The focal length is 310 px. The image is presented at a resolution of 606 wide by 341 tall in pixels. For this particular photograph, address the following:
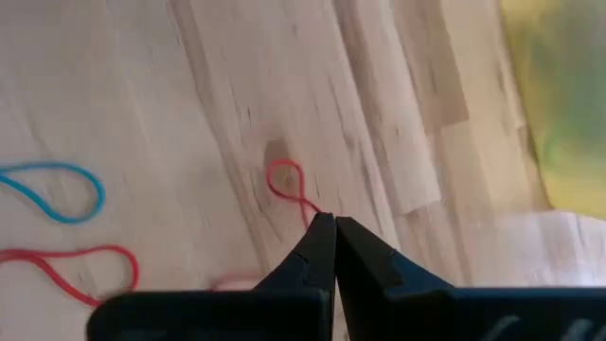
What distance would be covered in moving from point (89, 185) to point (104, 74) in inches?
2.22

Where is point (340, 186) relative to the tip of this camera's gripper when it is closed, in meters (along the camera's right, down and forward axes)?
(0.008, -0.009, 0.085)

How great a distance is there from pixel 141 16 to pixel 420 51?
176 millimetres

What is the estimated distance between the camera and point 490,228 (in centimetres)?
23.2

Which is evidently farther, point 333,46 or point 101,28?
point 333,46

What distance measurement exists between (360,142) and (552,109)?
156 mm

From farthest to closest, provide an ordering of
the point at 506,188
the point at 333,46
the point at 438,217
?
the point at 506,188
the point at 438,217
the point at 333,46

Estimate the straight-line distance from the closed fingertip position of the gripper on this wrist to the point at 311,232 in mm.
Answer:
24

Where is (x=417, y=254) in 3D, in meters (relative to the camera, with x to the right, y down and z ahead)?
(0.073, 0.057, 0.211)

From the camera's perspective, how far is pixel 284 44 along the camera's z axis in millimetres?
184

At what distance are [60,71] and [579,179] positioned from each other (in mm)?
338

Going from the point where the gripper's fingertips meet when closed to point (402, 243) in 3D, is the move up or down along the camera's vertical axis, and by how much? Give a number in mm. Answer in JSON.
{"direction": "down", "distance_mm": 31}

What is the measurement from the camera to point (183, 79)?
0.166 meters

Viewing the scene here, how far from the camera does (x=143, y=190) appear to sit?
6.25 inches

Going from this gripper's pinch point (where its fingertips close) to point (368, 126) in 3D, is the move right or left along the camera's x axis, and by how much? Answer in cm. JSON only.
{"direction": "right", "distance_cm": 2.8}

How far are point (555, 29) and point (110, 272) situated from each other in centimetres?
31.7

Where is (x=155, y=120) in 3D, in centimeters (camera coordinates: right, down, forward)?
(-8.2, -2.7, 16.1)

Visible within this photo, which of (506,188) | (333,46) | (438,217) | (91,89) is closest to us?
(91,89)

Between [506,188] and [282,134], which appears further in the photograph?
[506,188]

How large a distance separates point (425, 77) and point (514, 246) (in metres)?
0.151

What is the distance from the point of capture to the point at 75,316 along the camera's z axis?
14.9 centimetres

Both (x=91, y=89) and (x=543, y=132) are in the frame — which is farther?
(x=543, y=132)

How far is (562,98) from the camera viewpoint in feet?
0.722

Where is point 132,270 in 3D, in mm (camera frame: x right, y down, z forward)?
(-92, 51, 157)

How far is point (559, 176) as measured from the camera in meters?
0.240

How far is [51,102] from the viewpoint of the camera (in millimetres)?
147

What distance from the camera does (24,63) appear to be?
5.64 inches
